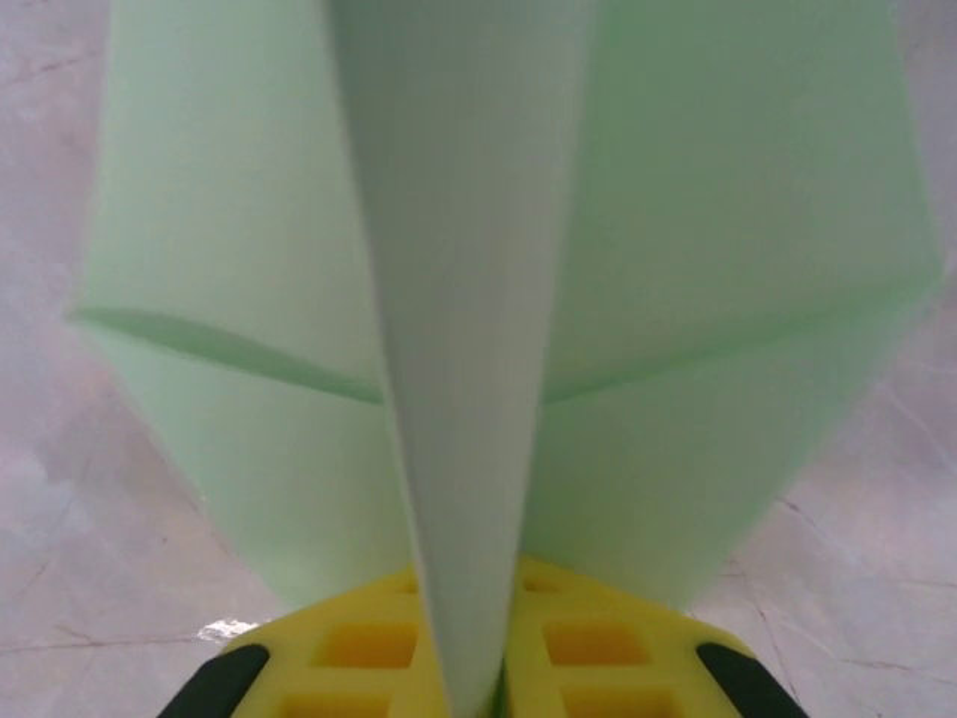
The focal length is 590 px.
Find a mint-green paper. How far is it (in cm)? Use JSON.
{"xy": [709, 156], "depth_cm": 6.8}
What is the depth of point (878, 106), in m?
0.066
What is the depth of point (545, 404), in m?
0.081
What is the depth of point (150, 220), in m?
0.075
